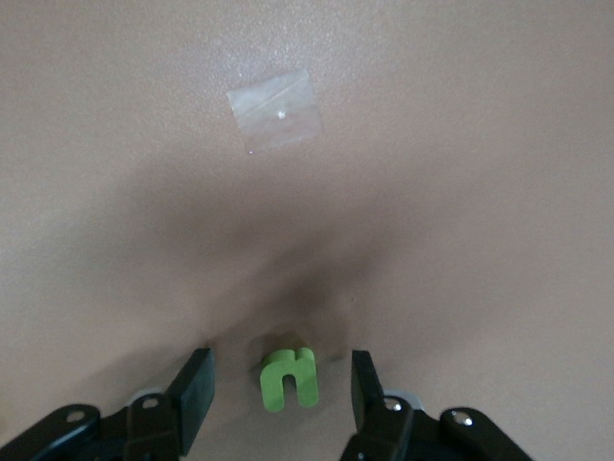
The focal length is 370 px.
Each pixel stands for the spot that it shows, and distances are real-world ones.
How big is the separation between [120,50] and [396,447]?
0.149 meters

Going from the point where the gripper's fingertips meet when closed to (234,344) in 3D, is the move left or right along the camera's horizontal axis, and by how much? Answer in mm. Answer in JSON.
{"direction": "left", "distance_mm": 20}

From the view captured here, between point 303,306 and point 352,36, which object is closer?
point 352,36

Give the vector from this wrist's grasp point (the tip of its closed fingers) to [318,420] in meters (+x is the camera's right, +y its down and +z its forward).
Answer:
(0.015, 0.024, 0.002)

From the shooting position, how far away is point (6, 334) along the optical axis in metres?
0.146

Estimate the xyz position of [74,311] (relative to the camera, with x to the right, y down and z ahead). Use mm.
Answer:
(-93, 32, 146)

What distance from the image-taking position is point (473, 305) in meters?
0.159

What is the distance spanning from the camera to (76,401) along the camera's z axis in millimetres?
154

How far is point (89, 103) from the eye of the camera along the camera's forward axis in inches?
5.14

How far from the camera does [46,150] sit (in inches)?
5.23

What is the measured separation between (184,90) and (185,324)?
0.090m

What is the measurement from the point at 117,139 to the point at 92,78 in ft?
0.072

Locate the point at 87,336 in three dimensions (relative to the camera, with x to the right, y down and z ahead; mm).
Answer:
(-90, 42, 149)

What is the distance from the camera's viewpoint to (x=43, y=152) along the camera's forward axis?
5.23 inches

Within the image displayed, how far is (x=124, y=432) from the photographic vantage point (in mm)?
107

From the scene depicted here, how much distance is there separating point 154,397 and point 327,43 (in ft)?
0.434

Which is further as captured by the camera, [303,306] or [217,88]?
[303,306]

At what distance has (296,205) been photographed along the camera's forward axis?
0.144 meters

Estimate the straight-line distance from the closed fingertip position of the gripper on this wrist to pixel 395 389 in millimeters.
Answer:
50

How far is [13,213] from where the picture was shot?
13.7cm

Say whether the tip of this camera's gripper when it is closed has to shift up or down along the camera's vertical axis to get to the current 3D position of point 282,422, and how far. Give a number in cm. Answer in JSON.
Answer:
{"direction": "down", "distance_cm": 2.5}

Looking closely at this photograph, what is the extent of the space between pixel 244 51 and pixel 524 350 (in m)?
0.171

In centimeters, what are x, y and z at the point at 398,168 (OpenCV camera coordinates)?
(3.5, -2.5, 14.4)

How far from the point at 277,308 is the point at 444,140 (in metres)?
0.094
